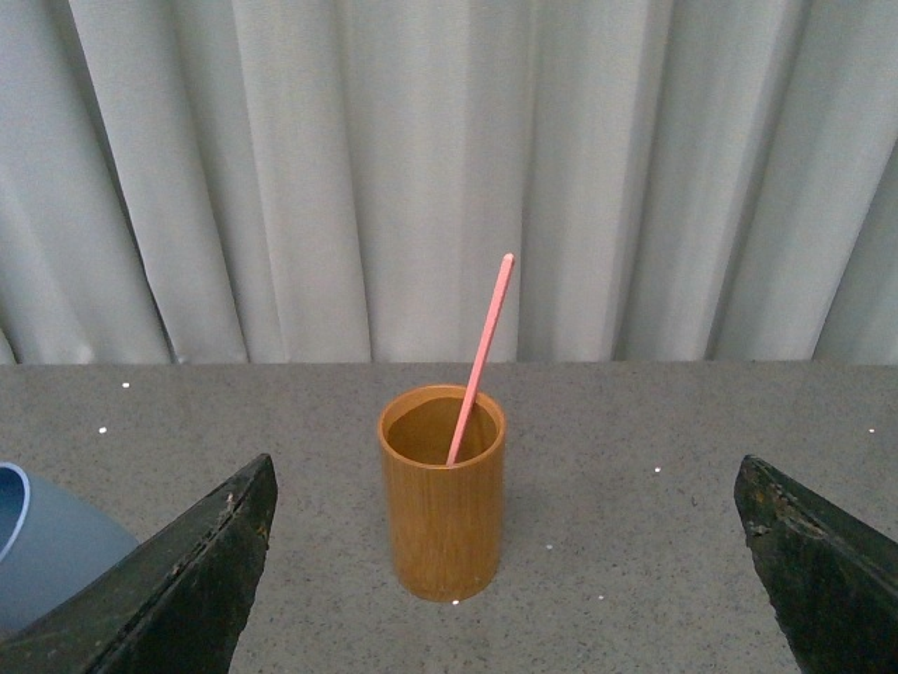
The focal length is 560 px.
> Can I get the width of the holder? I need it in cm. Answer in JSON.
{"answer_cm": 7.4}
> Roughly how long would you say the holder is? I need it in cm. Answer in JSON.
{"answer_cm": 14.6}
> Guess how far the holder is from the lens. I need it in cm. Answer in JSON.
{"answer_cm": 34.3}
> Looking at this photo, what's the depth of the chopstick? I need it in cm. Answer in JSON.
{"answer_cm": 36.8}
